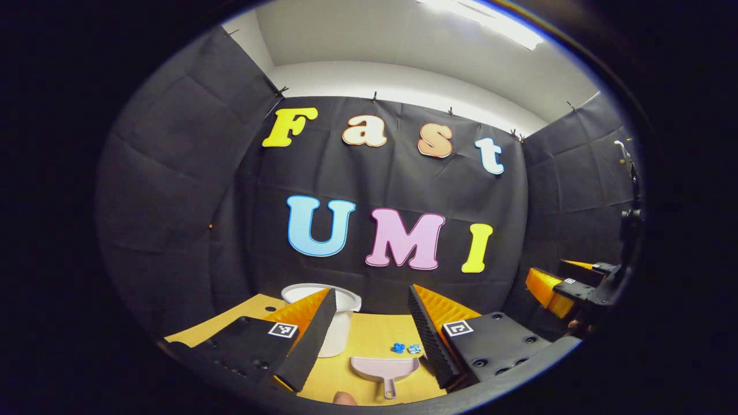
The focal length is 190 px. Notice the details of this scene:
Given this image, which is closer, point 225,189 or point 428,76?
point 225,189

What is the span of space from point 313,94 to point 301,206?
35.30 inches

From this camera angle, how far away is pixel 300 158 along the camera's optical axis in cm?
85.9

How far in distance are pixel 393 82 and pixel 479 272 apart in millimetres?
1523

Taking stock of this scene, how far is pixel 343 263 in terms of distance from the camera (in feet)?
2.656

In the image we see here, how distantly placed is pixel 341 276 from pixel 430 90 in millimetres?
1515

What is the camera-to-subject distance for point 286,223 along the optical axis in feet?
2.686

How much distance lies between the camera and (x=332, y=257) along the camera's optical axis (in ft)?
2.668

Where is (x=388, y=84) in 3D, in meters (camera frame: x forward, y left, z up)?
(1.027, -0.147, 1.035)

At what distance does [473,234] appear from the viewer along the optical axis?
2.697 ft

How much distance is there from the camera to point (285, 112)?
2.992ft

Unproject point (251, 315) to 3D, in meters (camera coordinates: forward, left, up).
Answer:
(0.552, 0.508, -0.514)

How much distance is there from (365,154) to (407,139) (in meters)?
0.251

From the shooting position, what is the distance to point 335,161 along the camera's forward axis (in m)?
0.869

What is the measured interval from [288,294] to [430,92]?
5.097ft

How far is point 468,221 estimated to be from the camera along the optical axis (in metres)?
0.834

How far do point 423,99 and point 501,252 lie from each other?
1.200 metres

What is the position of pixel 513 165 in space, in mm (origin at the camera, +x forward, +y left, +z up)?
(900, -951, 338)

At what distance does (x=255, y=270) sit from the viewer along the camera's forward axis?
31.42 inches

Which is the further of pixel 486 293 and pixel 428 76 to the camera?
pixel 428 76
